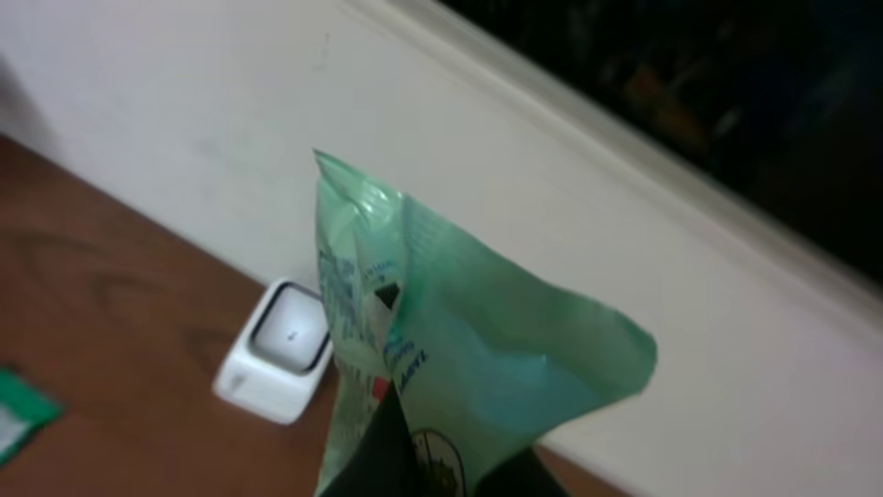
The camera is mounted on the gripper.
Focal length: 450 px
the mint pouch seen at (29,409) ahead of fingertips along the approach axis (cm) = 21
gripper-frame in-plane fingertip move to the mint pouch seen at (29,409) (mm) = left by 342; down by 206
